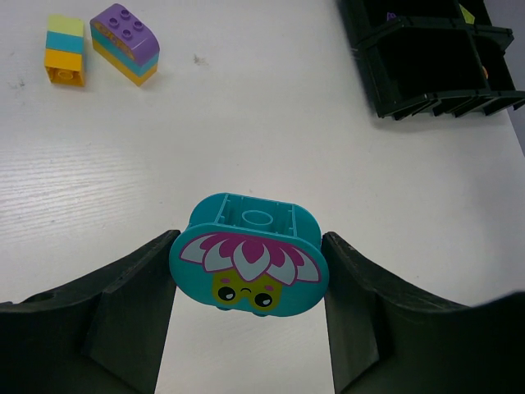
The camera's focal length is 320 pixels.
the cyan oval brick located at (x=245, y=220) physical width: 0.056 m
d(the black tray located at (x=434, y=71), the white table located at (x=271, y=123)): 0.343 m
